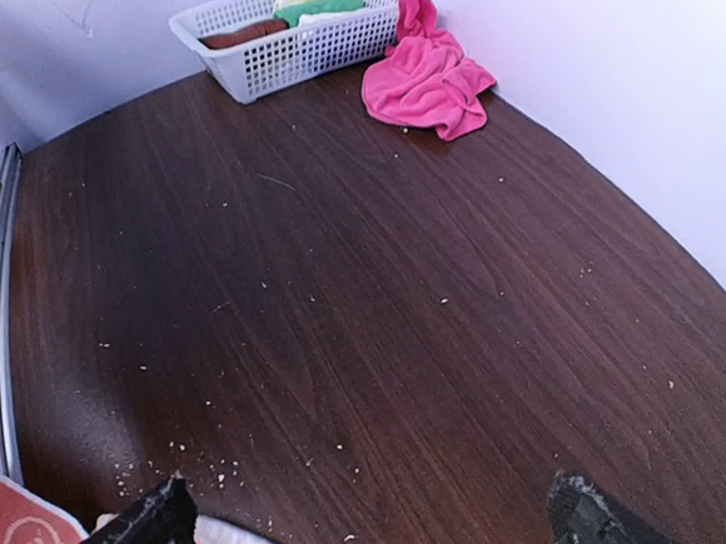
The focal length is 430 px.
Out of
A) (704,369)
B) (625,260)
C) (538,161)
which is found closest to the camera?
(704,369)

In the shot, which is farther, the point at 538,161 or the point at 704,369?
the point at 538,161

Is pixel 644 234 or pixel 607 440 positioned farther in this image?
pixel 644 234

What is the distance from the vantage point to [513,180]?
0.451 meters

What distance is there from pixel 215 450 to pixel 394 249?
0.236 meters

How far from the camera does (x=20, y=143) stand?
57.3 cm

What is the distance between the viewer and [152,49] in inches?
24.18

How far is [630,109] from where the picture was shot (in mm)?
389

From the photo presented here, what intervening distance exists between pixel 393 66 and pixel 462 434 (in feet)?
1.697

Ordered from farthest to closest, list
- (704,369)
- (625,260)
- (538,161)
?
(538,161)
(625,260)
(704,369)

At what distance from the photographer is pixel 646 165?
40.1cm

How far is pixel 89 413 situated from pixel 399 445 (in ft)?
0.862

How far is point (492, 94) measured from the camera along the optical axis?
1.865 ft

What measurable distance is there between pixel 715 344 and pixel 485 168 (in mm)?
320

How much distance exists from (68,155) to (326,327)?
1.689ft

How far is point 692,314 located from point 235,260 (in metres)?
0.461

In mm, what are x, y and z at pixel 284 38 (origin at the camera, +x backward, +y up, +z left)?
(-488, 303, 102)

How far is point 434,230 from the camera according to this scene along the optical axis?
408 millimetres

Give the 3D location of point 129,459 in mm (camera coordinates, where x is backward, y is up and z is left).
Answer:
(-278, -147, 185)

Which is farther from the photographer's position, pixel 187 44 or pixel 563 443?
pixel 187 44

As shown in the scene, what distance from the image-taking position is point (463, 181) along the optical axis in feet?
1.478

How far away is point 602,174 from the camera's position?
464mm

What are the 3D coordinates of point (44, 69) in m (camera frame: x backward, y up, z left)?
(-0.519, 0.344, 0.537)
